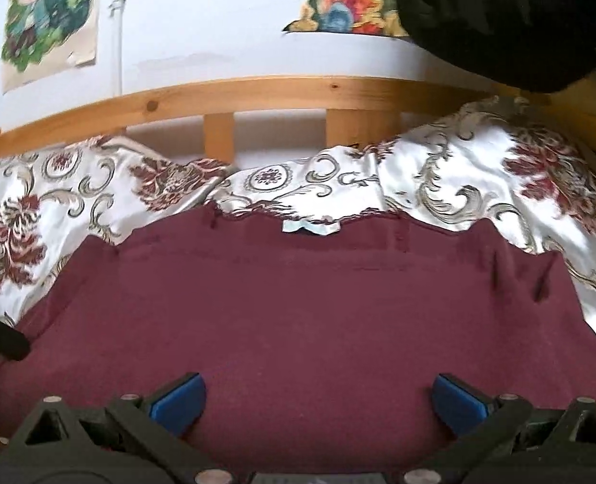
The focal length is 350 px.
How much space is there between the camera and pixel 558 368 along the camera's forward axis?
14.9 centimetres

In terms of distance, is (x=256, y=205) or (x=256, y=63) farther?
(x=256, y=63)

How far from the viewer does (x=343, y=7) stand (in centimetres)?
52.8

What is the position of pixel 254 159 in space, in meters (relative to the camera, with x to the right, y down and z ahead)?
(-0.072, -0.139, 0.583)

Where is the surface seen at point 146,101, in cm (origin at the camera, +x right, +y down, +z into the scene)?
(-24.6, -23.5, 51.3)

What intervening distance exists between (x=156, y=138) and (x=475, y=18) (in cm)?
50.3

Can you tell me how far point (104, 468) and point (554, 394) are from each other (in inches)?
7.58

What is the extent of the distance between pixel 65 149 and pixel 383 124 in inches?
20.34

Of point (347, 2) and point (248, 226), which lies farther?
point (347, 2)

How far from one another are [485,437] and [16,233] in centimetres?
50.7

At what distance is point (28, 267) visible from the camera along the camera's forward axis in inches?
13.04

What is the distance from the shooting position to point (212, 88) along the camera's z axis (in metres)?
0.51

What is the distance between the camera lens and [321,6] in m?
0.53

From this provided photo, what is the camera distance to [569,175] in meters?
0.32

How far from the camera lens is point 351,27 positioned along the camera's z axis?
0.54m

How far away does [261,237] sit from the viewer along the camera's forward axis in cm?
32.8

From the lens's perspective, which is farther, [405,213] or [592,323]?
[405,213]
